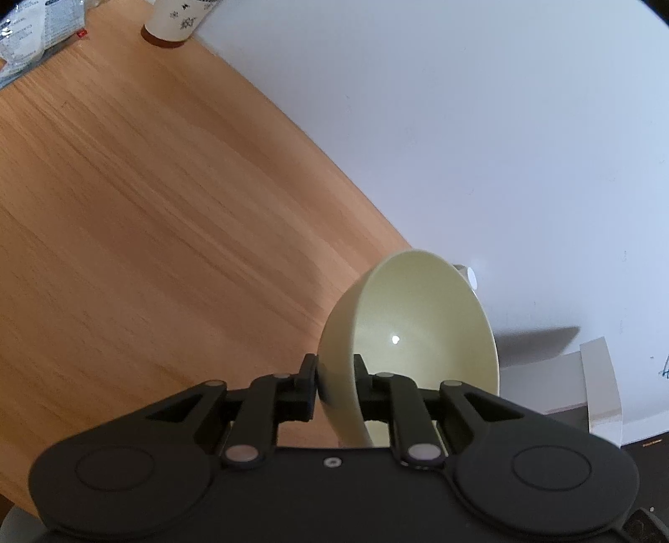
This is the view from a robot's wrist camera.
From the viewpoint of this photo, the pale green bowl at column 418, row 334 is 18.5cm away.
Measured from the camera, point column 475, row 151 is 35.2cm away.
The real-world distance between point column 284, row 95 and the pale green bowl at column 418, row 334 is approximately 33.7cm.
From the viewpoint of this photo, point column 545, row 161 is 32.9cm away.
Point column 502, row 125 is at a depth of 31.4cm.
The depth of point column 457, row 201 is 41.8cm.
